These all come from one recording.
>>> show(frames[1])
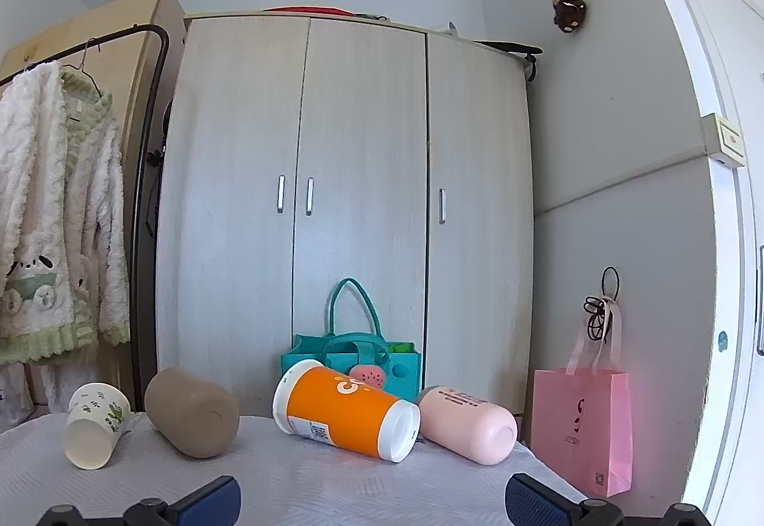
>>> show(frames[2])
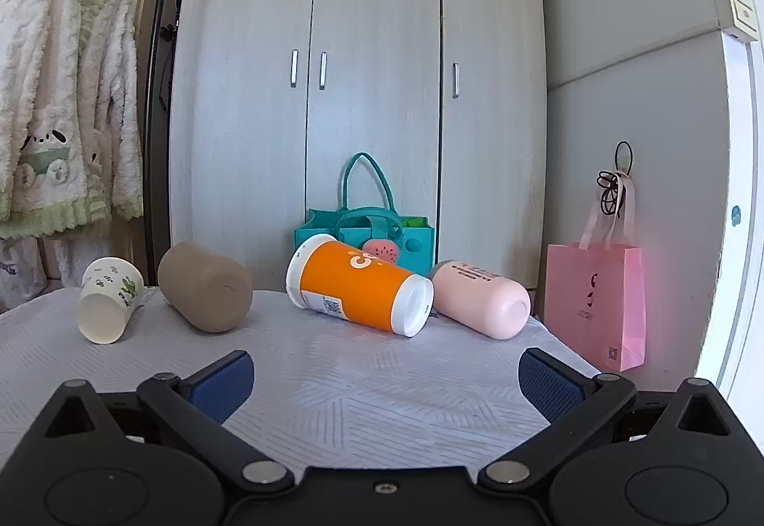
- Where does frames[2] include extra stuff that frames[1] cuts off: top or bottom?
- Bottom.
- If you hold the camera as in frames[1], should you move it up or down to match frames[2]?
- Down.
